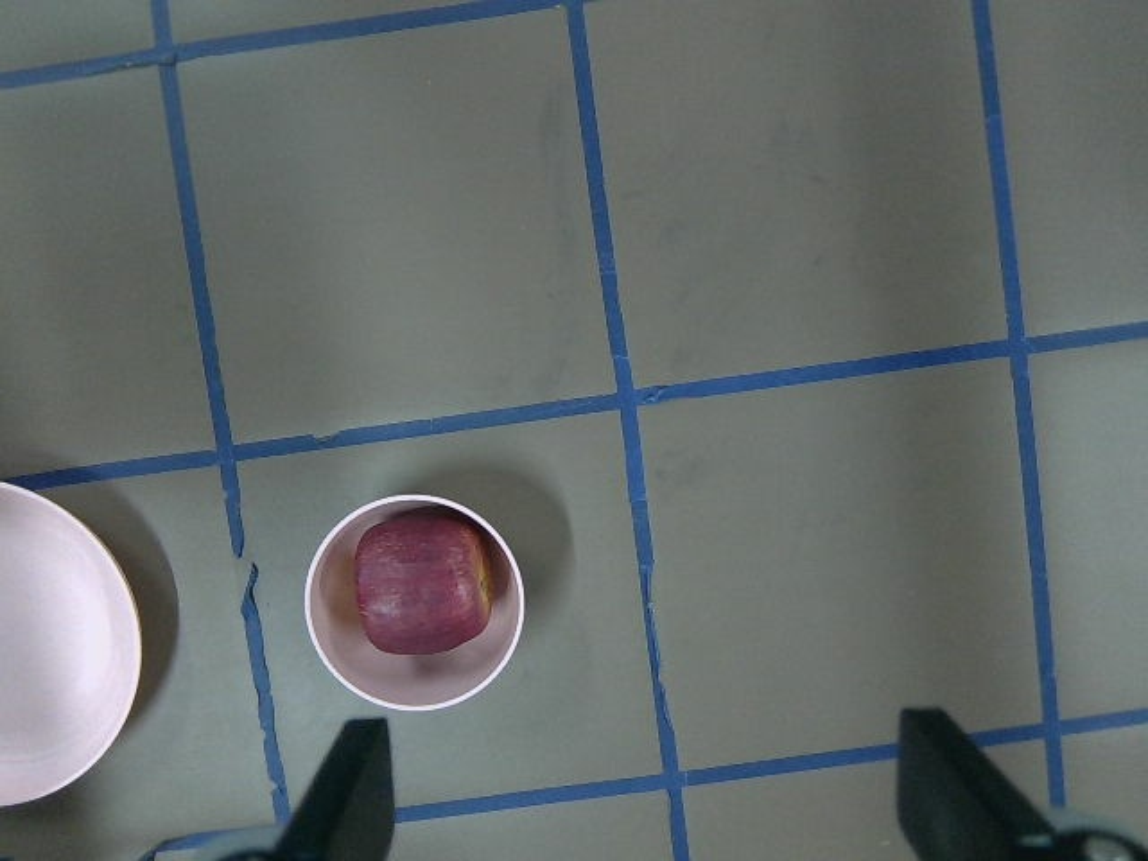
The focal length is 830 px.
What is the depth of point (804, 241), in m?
0.496
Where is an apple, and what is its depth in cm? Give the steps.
Location: (424, 591)
Edge pixels: (412, 513), (433, 651)
Span in the image = √((433 − 412)² + (651 − 513)²) = 140 px
True span ≈ 7.9 cm
Distance = focal length × true span / span in the image = 830 × 7.9 / 140 = 46.8 cm
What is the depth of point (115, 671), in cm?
50.7
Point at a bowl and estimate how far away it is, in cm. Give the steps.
Location: (408, 682)
Edge pixels: (305, 602), (522, 602)
Span in the image = 522 − 305 = 217 px
True span ≈ 12.5 cm
Distance = focal length × true span / span in the image = 830 × 12.5 / 217 = 47.8 cm
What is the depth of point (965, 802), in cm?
12.0
